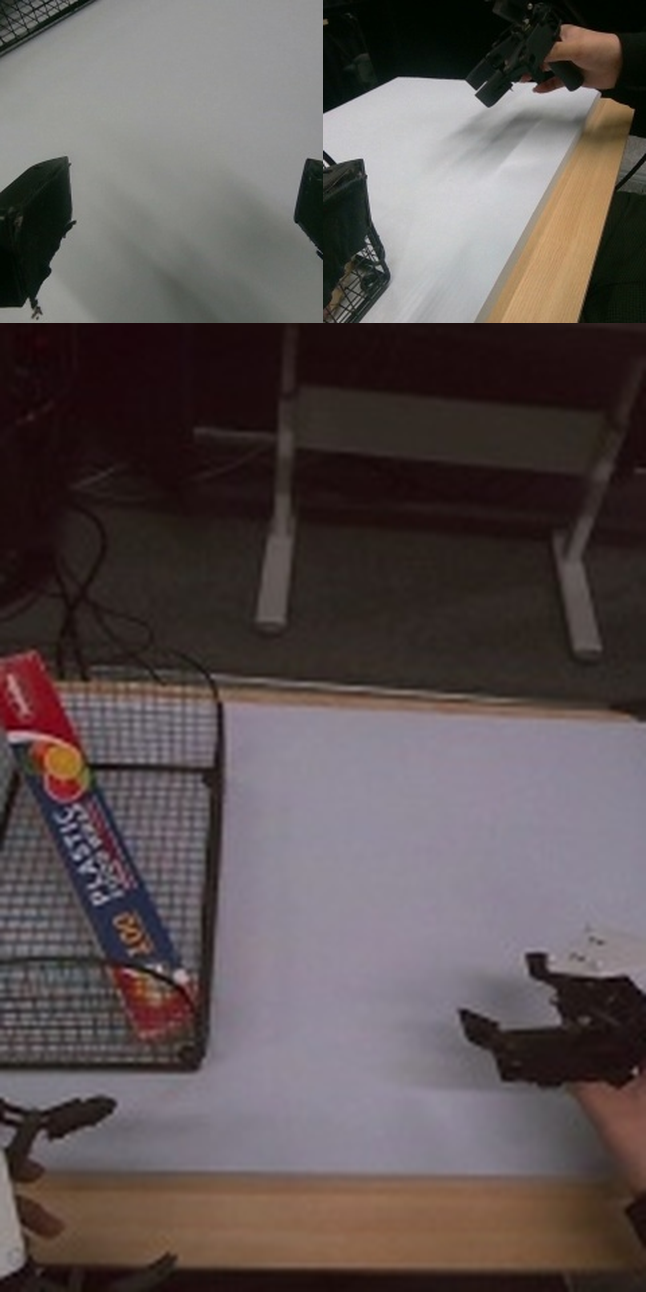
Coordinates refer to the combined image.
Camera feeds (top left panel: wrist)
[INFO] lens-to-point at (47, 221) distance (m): 0.07
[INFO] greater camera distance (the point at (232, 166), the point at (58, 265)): point at (232, 166)
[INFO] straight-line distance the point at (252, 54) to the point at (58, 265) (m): 0.22
